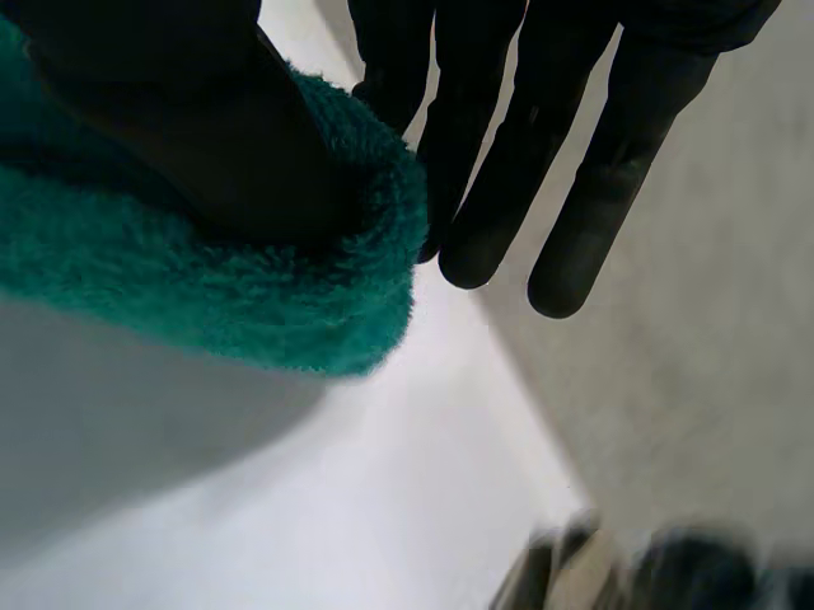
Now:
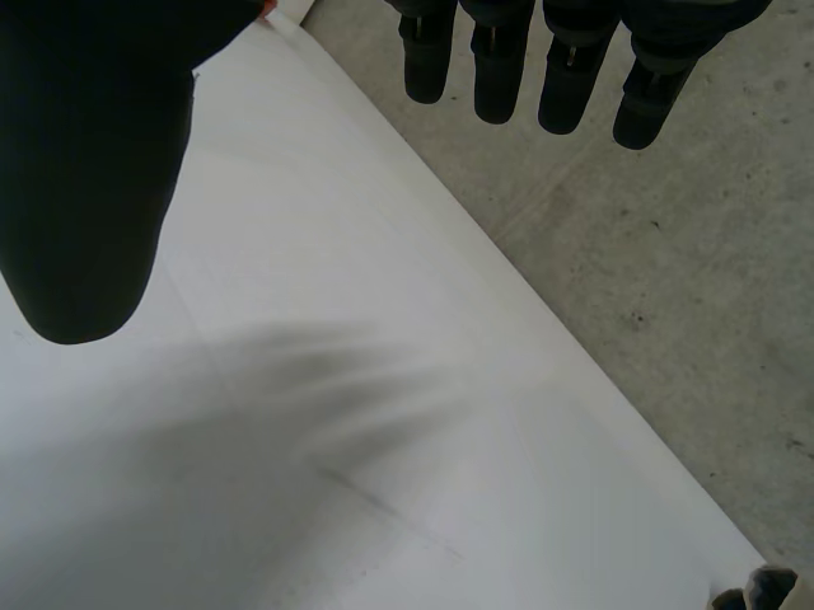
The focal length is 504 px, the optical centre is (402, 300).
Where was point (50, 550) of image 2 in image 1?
out of view
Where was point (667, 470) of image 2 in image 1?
[527, 421]
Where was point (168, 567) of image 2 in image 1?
out of view
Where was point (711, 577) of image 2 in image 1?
[535, 518]
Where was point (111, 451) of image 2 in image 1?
out of view
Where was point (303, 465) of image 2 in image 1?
[140, 420]
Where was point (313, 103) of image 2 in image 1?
out of view
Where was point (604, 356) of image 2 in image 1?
[496, 307]
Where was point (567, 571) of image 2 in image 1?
[411, 523]
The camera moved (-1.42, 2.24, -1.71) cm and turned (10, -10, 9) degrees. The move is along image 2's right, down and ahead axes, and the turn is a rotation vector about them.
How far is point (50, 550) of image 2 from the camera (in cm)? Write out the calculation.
Match in image 1: out of view, so can't triangulate
Depth: about 13.0 cm
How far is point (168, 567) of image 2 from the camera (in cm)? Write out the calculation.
Match in image 1: out of view, so can't triangulate
Depth: about 14.6 cm
